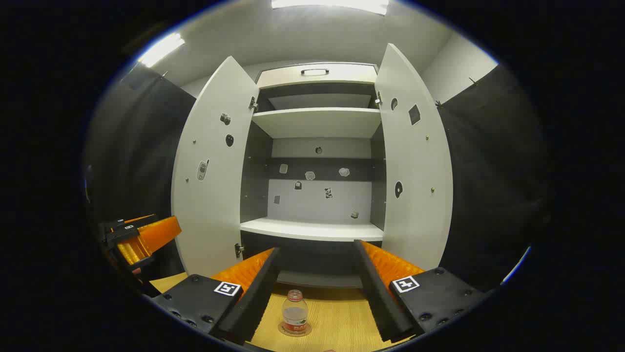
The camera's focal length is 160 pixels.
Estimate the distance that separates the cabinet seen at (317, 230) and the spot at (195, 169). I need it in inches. It's about 18.3 inches.
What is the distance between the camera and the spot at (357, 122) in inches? 23.3 inches or so.
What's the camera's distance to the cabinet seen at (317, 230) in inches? About 22.0 inches from the camera.
